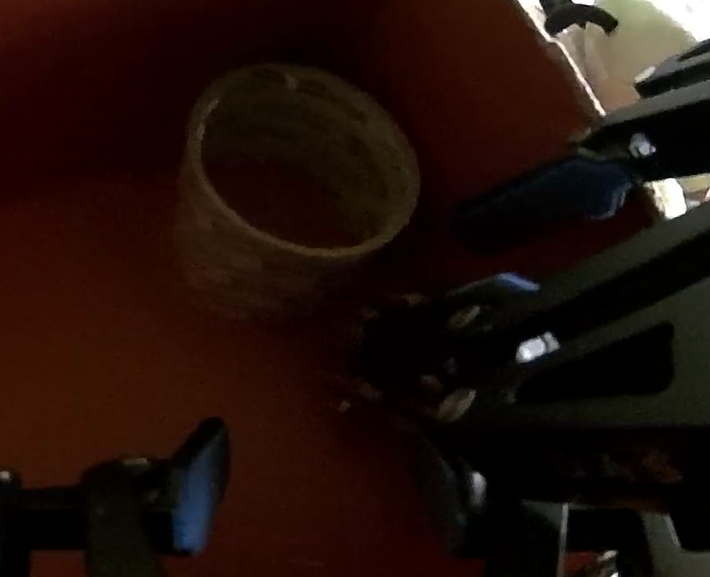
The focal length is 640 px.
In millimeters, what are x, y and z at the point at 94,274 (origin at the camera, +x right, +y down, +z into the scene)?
(-95, -5, 220)

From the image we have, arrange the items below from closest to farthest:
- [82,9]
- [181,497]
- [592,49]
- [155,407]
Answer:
[181,497]
[82,9]
[155,407]
[592,49]

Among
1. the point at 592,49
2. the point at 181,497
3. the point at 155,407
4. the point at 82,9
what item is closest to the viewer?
the point at 181,497

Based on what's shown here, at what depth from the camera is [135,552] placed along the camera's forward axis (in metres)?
0.074

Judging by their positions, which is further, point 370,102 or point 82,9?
point 370,102

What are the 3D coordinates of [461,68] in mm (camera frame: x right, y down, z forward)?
(35, -72, 200)

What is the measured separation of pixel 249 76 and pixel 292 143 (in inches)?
1.56

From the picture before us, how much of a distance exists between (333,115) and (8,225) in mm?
129

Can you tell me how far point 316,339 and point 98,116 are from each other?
0.114m

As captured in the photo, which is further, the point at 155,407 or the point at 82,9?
the point at 155,407

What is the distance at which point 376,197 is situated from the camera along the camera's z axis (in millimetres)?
239

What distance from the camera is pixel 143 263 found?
0.750 ft

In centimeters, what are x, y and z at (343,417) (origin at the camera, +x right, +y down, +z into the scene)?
(-0.4, 4.7, 23.2)

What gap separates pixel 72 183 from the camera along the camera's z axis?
22.5 cm

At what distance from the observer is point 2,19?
14.5cm

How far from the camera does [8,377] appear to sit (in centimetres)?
19.4

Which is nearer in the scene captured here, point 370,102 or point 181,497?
point 181,497

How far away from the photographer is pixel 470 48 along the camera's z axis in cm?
19.4

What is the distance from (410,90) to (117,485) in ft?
0.566

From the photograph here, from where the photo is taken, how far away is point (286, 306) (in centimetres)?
22.5

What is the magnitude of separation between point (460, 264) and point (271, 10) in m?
0.112

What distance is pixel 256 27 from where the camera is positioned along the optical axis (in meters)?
0.198

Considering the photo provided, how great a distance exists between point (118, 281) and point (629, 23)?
24.4 centimetres
